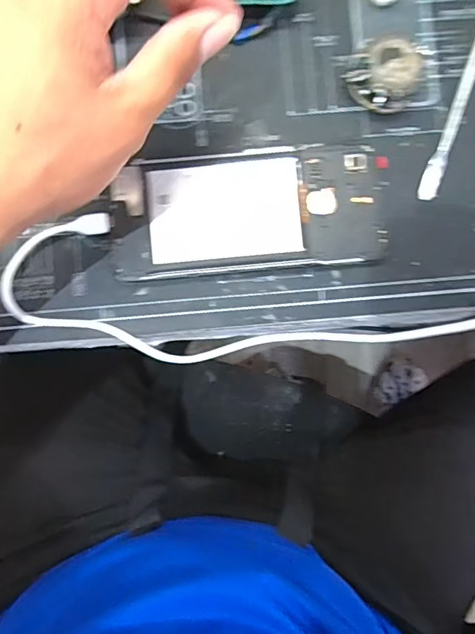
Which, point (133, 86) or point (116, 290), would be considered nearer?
point (133, 86)

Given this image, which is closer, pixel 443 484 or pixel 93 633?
pixel 93 633

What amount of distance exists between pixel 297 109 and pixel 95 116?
0.15m

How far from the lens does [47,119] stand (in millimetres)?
173

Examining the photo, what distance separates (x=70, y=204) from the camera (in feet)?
0.67

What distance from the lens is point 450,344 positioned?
1042 mm

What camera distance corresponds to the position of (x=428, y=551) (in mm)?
441

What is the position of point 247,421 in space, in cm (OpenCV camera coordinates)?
(1.2, 12.3, 56.9)

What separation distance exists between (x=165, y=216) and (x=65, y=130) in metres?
0.11

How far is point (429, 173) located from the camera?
0.955 ft

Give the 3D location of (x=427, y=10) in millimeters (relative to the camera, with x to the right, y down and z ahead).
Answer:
(117, -188, 297)

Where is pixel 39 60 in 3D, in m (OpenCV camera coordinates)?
(-0.068, -0.088, 0.165)

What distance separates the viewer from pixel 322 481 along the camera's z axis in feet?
1.62

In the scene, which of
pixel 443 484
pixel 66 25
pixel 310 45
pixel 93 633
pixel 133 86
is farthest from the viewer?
pixel 443 484

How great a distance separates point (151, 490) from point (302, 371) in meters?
0.66

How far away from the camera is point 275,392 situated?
0.58 m

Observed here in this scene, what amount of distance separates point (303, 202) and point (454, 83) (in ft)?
0.39

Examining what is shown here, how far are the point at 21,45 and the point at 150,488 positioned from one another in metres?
0.36

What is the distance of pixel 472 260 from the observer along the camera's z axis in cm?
29.0

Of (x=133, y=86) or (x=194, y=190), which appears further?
(x=194, y=190)

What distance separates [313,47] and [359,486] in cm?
38.9

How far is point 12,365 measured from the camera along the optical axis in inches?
18.98

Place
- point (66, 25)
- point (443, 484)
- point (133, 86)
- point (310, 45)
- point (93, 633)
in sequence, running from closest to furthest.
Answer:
point (66, 25) → point (133, 86) → point (93, 633) → point (310, 45) → point (443, 484)
